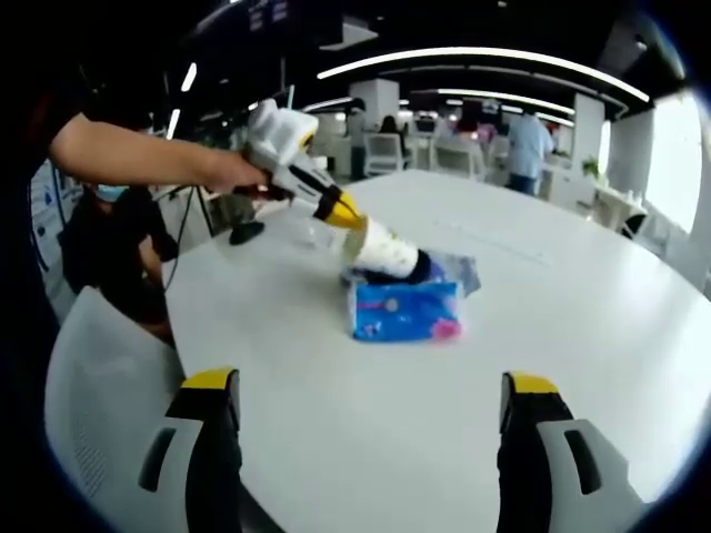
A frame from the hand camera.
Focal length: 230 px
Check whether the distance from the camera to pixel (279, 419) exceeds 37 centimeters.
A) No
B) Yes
A

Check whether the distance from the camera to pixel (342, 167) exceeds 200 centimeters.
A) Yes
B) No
A

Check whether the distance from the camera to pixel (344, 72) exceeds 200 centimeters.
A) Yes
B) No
A

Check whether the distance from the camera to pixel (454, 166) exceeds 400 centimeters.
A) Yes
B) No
B

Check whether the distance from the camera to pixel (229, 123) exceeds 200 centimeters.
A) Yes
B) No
A

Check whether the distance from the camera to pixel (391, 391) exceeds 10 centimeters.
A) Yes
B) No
A

